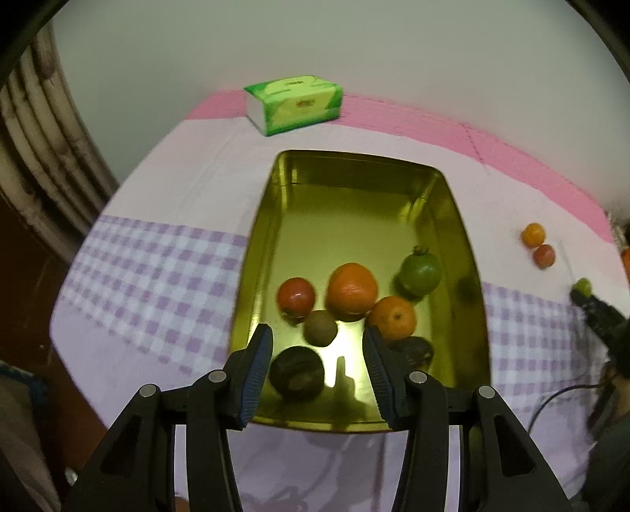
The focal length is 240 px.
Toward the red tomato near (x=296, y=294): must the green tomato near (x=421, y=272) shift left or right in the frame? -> Left.
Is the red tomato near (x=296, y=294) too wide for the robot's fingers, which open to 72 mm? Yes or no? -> No.
